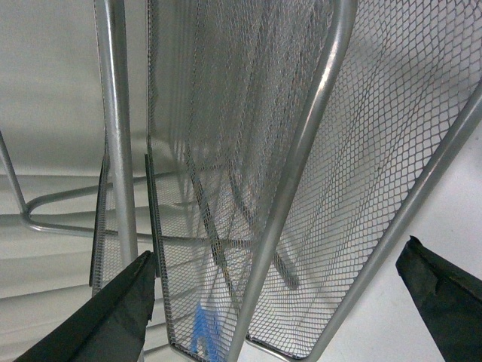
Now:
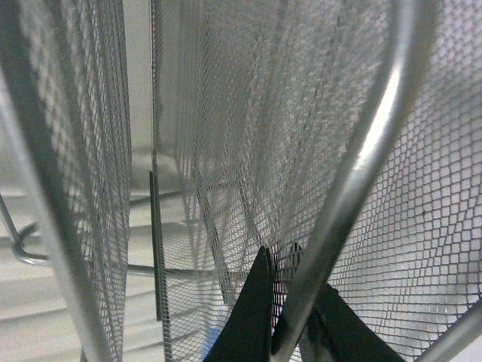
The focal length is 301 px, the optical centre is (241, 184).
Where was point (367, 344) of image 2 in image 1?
on the gripper
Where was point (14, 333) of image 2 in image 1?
[14, 313]
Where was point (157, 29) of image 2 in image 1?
[153, 20]
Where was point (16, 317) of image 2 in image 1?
[16, 297]
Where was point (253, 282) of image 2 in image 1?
on the gripper
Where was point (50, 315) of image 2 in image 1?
[48, 296]
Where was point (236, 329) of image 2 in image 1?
on the gripper
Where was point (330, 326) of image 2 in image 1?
on the gripper
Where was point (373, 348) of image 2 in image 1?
on the gripper
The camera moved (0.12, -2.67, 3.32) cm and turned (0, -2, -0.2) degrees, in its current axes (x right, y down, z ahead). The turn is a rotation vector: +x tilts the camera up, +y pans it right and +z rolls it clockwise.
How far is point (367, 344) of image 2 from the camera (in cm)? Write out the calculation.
Match in image 1: it moves with the camera, so can't triangulate
Estimated depth ≈ 6.2 cm
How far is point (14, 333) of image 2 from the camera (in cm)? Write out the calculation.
Match in image 1: (14, 313)
Lens distortion: small
Corrected for the turn = (14, 313) rotated by (0, 2, 0.2) degrees = (30, 309)
Parallax in y = 309 - 333 = -24 px
Pixels from centre = 309 - 184 = 125 px
Depth = (focal length × move down - pixels from centre × move ahead) / parallax = (301 × (-2.67) - 125 × 3.32) / (-24) = (-803.67 - 415) / (-24) = -1218.67 / (-24) = 50.8 cm
